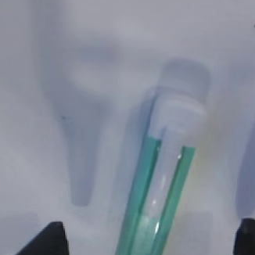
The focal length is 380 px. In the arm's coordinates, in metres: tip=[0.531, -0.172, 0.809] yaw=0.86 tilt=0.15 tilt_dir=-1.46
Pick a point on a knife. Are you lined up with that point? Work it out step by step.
Knife: at (158, 206)
Going straight down, the gripper lands at: (148, 229)
Gap right in the image ≈ 0.003 m
Gap up in the image ≈ 0.010 m
Image right, in the arm's axes = (cos(yaw), sin(yaw)) = (cos(0.86), sin(0.86)) = (0.652, 0.758)
Image up, in the arm's axes = (-sin(yaw), cos(yaw)) = (-0.758, 0.652)
Move = gap right × image right + gap up × image up = 0.003 × (0.652, 0.758) + 0.010 × (-0.758, 0.652) = (-0.006, 0.009) m
New position = tip + move = (0.531, -0.172) + (-0.006, 0.009) = (0.525, -0.163) m
Distance to move = √((-0.006)² + 0.009²) = 0.011 m
Lined up (within 0.02 m)? 0.011 < 0.02, so yes
